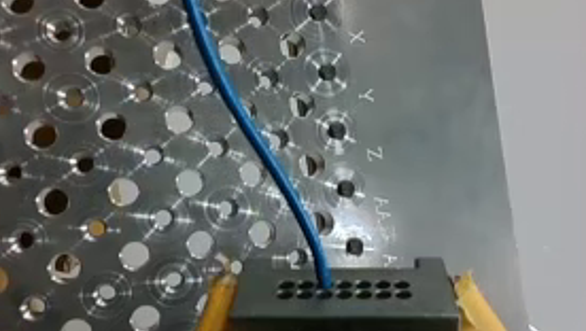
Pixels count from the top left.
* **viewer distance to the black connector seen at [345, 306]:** 11.4 centimeters
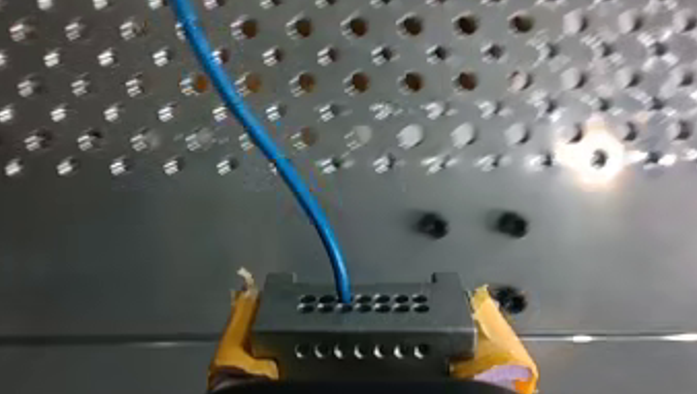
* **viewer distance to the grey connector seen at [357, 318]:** 11.6 centimeters
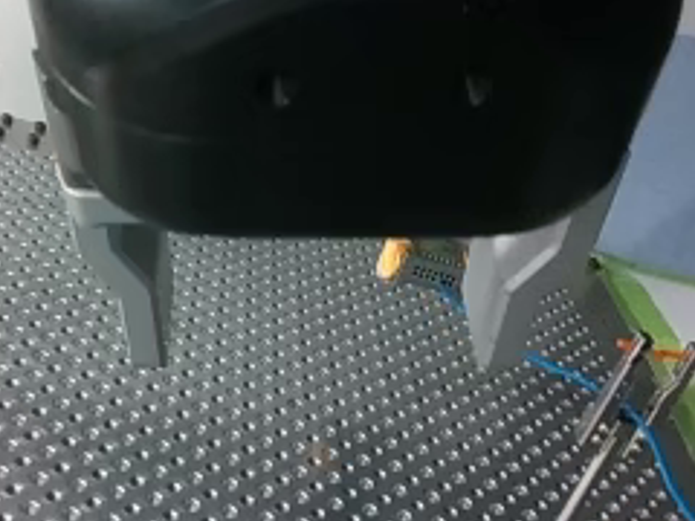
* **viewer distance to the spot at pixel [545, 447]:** 58.9 centimeters
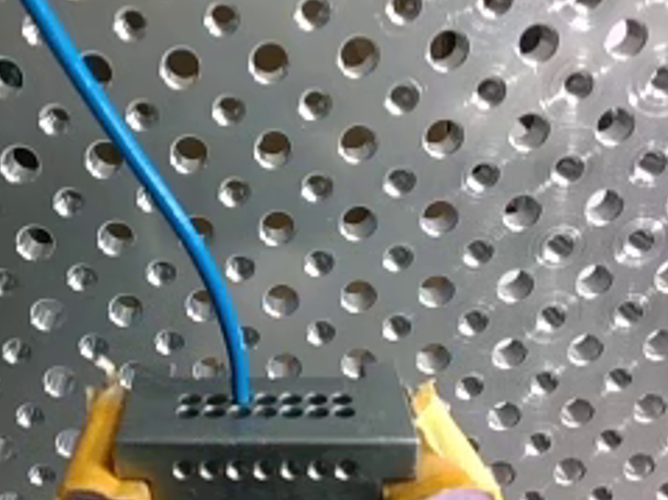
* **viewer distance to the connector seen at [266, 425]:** 11.5 centimeters
